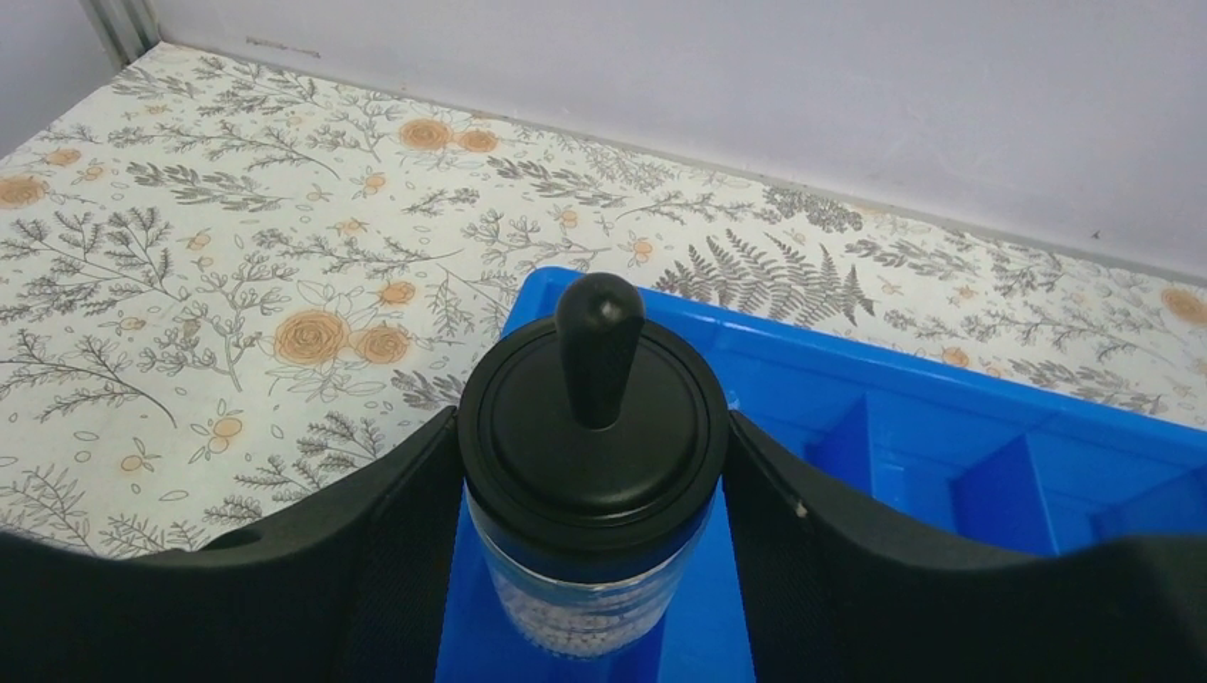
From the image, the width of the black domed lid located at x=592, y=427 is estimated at 62 mm.
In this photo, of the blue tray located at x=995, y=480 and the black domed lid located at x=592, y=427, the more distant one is the blue tray.
